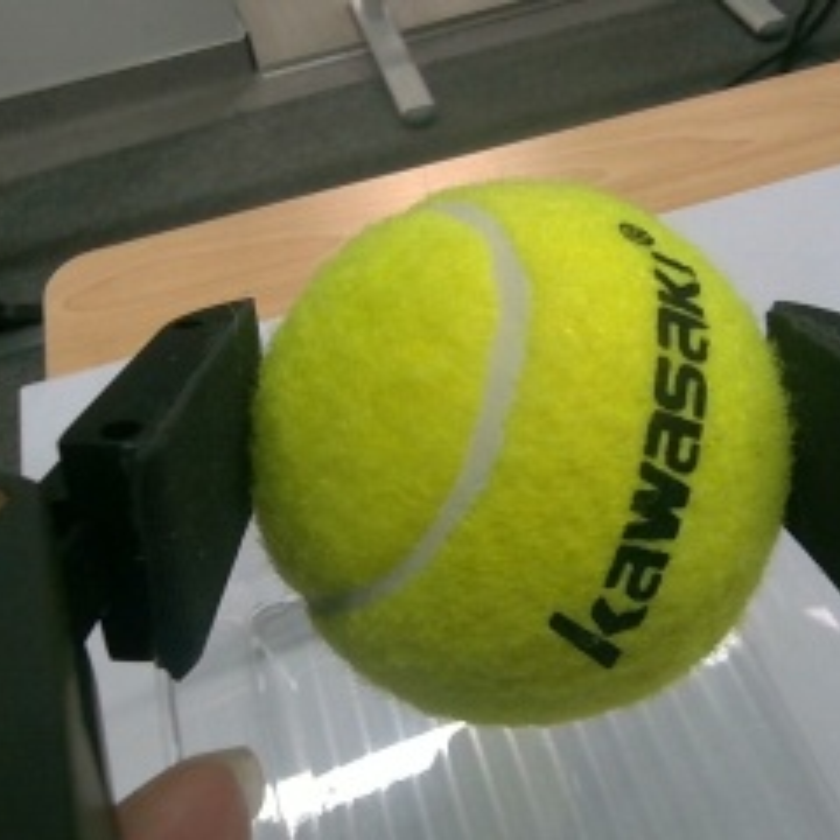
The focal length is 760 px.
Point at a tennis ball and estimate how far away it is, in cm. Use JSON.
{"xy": [519, 446], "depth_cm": 8.1}
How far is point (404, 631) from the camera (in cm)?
8.9
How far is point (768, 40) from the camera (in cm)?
169.4
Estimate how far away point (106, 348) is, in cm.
35.6
